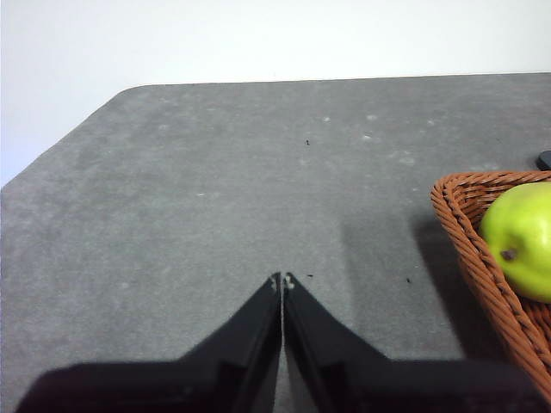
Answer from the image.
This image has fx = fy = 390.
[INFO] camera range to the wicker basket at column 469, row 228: 0.24 meters.
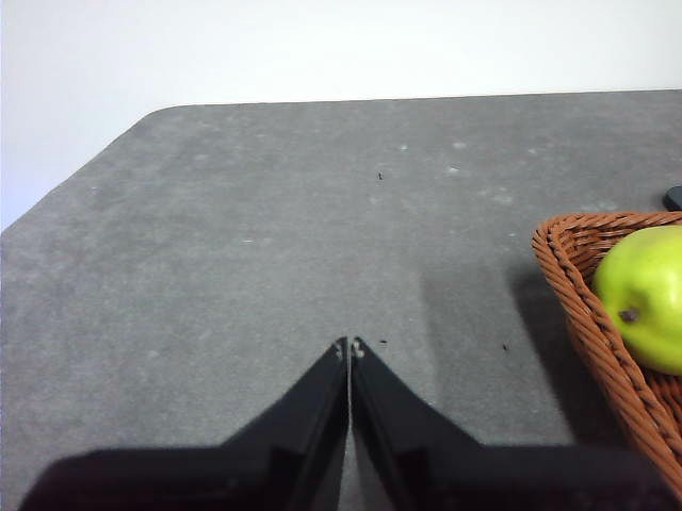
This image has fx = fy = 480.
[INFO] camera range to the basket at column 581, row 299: 0.23 meters.
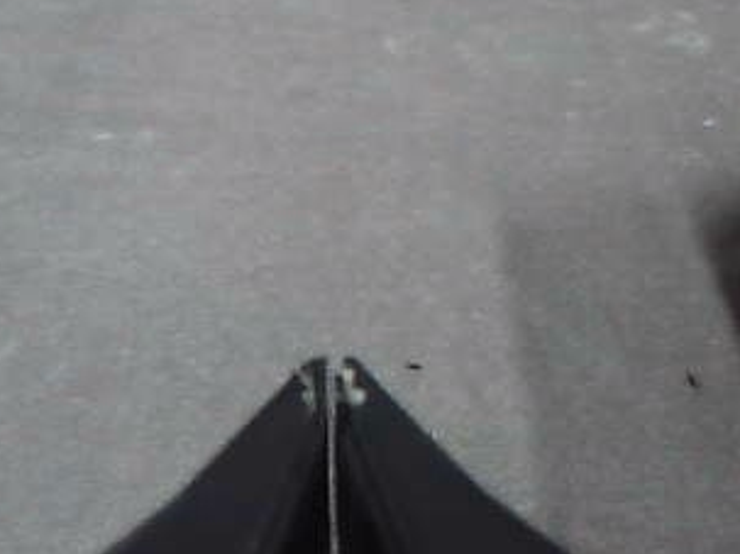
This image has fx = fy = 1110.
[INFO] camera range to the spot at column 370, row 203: 0.36 meters.
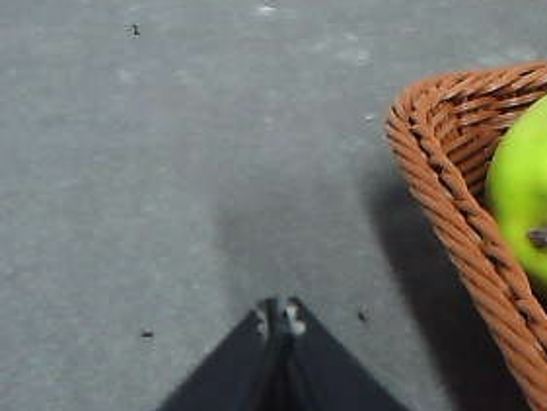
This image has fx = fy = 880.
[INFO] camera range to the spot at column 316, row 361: 0.11 meters.
